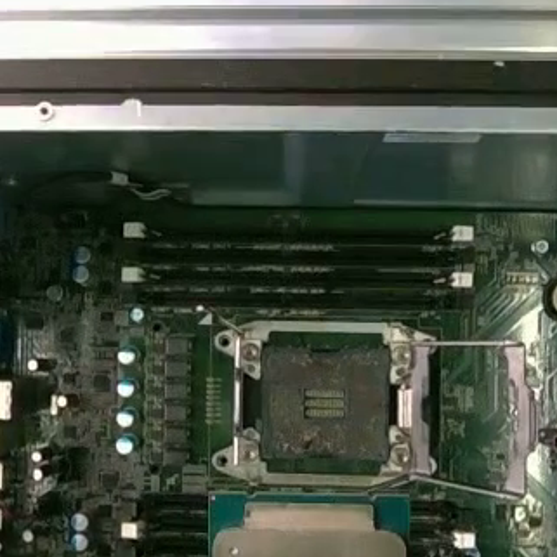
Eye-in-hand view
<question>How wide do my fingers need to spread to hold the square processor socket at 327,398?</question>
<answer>Something like 58 mm.</answer>
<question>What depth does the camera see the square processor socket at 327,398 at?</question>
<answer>Estimated at 320 mm.</answer>
